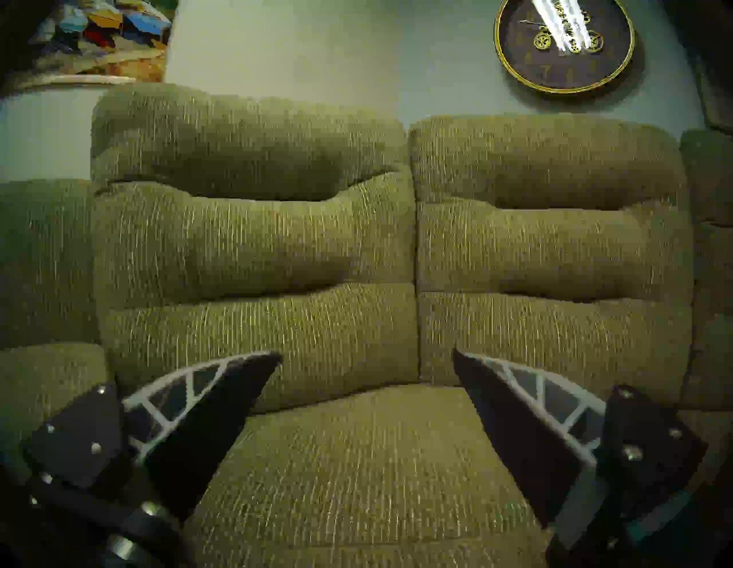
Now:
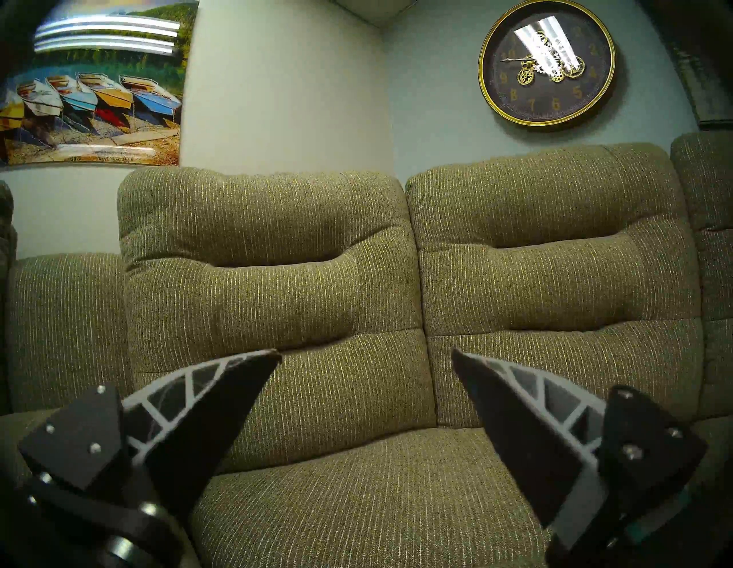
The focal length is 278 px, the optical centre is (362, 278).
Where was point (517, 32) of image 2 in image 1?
[534, 1]
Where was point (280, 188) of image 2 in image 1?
[273, 115]
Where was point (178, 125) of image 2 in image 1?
[165, 46]
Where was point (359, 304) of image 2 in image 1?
[351, 250]
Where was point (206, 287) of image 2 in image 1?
[183, 217]
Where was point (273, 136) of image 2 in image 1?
[266, 64]
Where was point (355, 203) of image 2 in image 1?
[355, 141]
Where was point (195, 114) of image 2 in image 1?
[184, 36]
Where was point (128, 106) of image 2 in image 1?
[117, 26]
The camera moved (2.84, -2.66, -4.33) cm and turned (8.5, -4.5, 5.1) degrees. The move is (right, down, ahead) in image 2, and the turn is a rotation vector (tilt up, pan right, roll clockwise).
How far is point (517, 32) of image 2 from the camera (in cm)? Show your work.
In image 1: (534, 1)
Lens distortion: too large to triangulate
Depth by eye ≈ 96.6 cm
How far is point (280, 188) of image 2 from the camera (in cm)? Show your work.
In image 1: (273, 115)
Lens distortion: too large to triangulate
Depth by eye ≈ 64.3 cm
